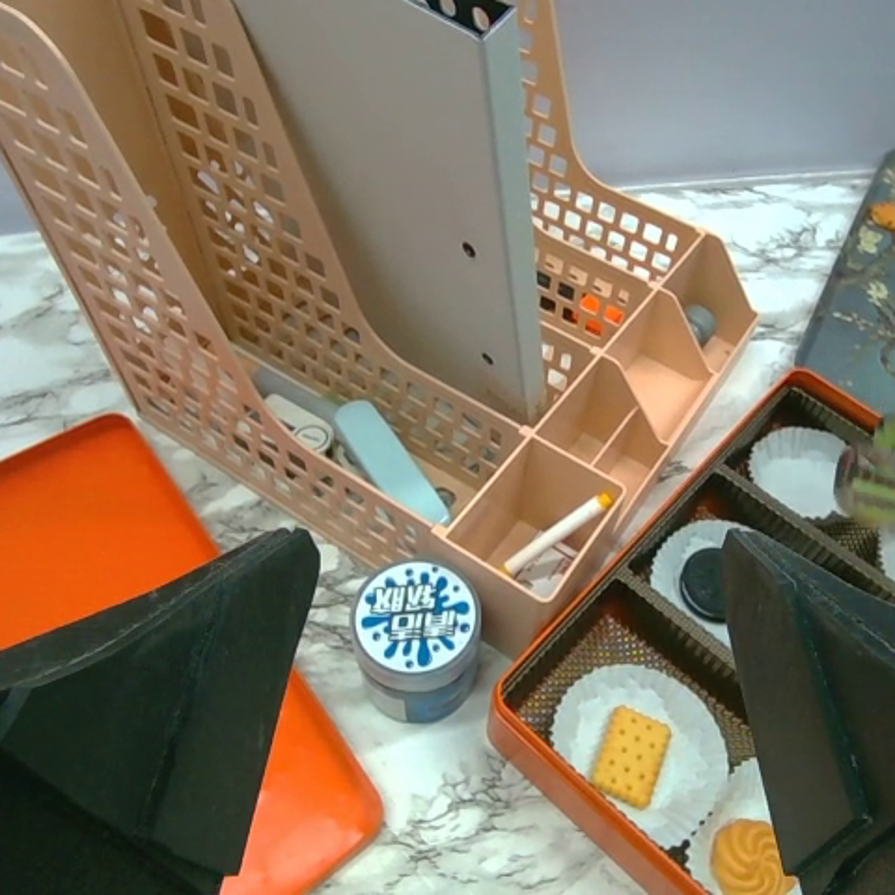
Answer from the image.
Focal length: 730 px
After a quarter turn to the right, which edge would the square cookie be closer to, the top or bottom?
bottom
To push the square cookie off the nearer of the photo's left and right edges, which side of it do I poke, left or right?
left
